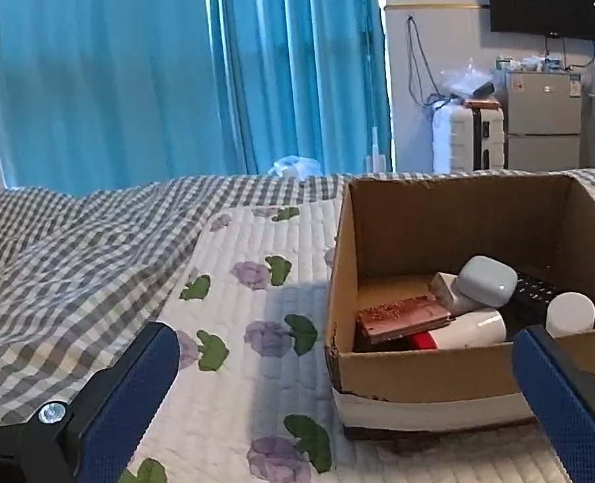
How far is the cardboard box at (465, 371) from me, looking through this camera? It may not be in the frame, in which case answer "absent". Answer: Close to 199 millimetres.
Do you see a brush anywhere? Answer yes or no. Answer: no
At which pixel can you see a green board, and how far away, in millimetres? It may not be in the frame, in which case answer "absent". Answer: absent
